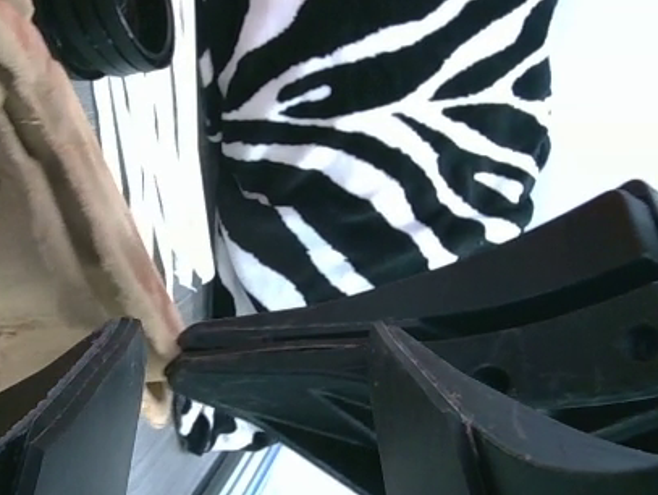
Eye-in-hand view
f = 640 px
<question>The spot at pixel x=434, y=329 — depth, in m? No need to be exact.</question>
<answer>Close to 0.17 m.</answer>
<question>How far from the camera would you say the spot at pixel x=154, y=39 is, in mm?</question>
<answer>The depth is 353 mm.</answer>
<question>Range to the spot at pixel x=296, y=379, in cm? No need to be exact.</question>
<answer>Somewhere near 16 cm.</answer>
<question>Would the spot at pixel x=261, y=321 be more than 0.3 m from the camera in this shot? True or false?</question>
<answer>False.</answer>
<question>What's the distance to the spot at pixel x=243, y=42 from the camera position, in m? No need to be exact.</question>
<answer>That's 0.51 m.</answer>
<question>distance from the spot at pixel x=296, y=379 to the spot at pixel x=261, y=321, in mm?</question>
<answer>Just about 21 mm.</answer>
